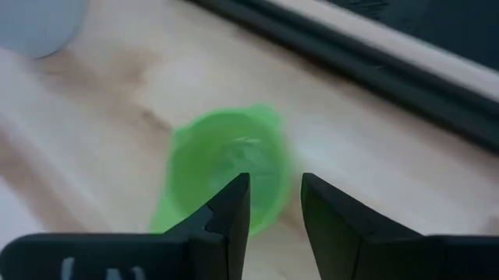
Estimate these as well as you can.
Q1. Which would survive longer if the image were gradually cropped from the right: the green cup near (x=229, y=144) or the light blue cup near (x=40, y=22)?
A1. the light blue cup

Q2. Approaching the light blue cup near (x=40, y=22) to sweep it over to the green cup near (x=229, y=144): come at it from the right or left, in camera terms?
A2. left

